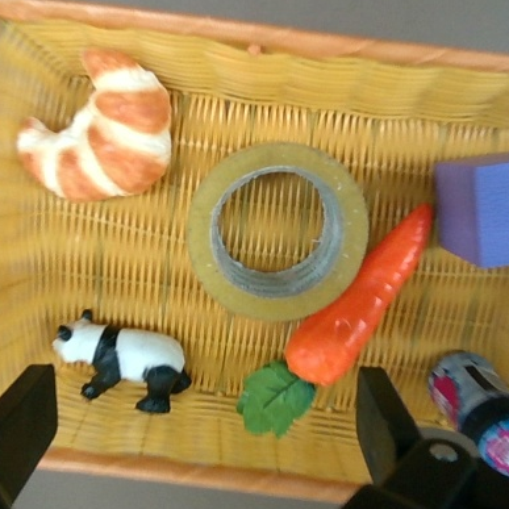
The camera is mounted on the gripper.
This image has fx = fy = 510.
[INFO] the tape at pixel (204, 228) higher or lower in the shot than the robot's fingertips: higher
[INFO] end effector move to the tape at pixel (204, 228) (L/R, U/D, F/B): left by 1.0 cm; up by 3.5 cm; forward by 15.0 cm
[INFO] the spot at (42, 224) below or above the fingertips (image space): above
